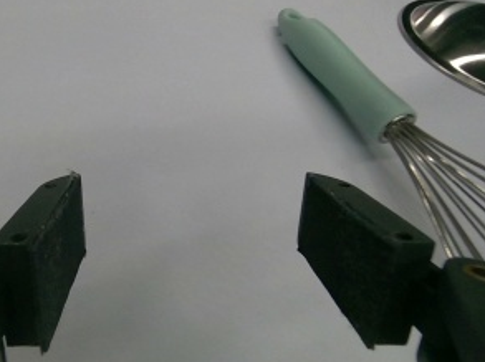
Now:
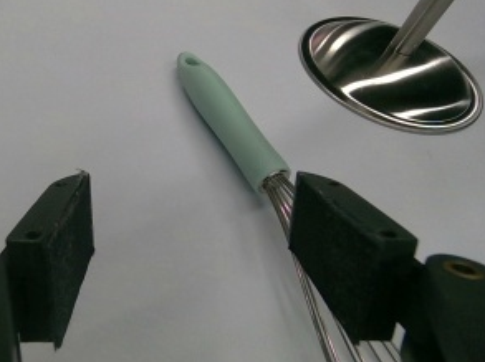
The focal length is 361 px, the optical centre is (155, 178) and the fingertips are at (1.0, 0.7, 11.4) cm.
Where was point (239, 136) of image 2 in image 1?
[354, 83]
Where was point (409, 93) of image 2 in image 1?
out of view
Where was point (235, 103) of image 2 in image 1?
[347, 54]
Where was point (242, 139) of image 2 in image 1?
[358, 86]
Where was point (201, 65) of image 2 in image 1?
[305, 19]
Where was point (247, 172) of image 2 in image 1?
[364, 119]
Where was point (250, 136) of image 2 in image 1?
[368, 83]
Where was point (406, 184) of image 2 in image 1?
out of view
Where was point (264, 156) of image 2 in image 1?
[383, 102]
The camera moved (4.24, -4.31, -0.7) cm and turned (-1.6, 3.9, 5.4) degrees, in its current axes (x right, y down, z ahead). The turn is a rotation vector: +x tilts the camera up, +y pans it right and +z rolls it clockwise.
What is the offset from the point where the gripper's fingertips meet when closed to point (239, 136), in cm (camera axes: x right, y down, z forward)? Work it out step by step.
Same point in image 1: (354, 83)
Lens distortion: small
Without the rotation = (354, 83) rotated by (1.6, -3.9, -5.4) degrees = (315, 59)
Parallax in y = 59 - 136 = -77 px
Pixels from centre = 59 - 178 = -119 px
Depth = (focal length × move down - pixels from centre × move ahead) / parallax = (361 × (-4.31) - (-119) × (-0.7)) / (-77) = (-1555.91 - 83.3) / (-77) = -1639.21 / (-77) = 21.3 cm
Right of the camera = (x - centre x) × depth / focal length = (239 - 155) × 21.3 / 361 = 5.0 cm
Down from the camera = (y - centre y) × depth / focal length = (136 - 178) × 21.3 / 361 = -2.5 cm
From the fingertips = (right, down, depth) - fingertips = (5.0, -2.5, 21.3) - (1.0, 0.7, 11.4) = (4.0, -3.2, 9.9) cm
Between the fingers? no
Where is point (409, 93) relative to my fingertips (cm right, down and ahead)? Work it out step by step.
Same point in image 1: out of view, so can't triangulate
Depth by eye ≈ 27.3 cm
Right of the camera ≈ 19.4 cm
Down from the camera ≈ -6.6 cm
From the fingertips = (right, down, depth) - fingertips = (19.4, -6.6, 27.3) - (1.0, 0.7, 11.4) = (18.4, -7.3, 15.9) cm
Between the fingers? no
